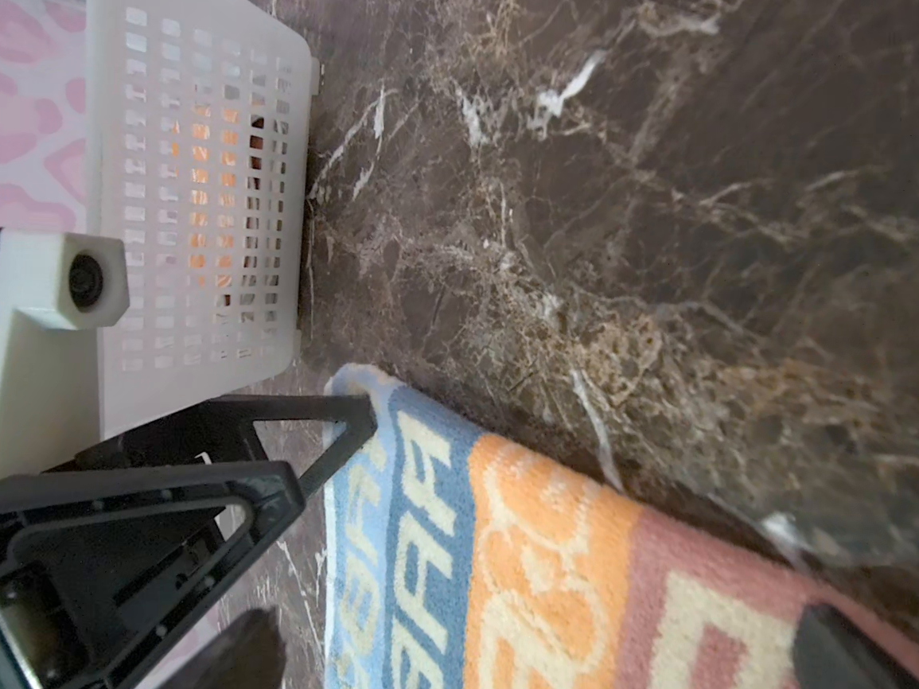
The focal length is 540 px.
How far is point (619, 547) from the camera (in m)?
0.126
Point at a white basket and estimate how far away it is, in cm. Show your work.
Location: (200, 74)
Endpoints: (87, 153), (305, 153)
Size in pixels = 305 - 87 = 218 px
Actual size ≈ 10.5 cm
Depth = focal length × actual size / size in pixels = 540 × 10.5 / 218 = 26.0 cm
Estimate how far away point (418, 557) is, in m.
0.206
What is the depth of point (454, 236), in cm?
19.8
